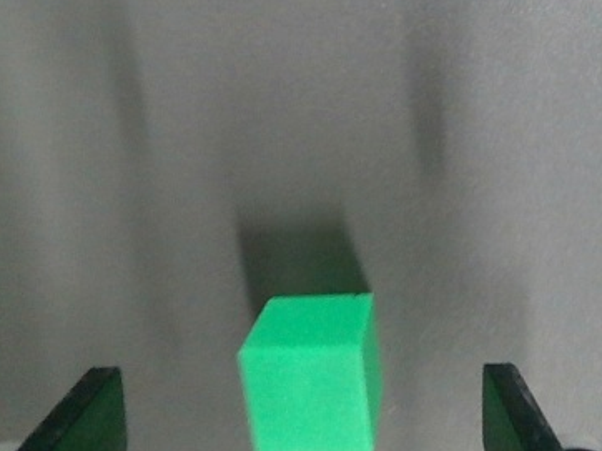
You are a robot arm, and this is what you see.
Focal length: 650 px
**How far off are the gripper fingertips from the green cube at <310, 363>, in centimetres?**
It's 1.5 cm.

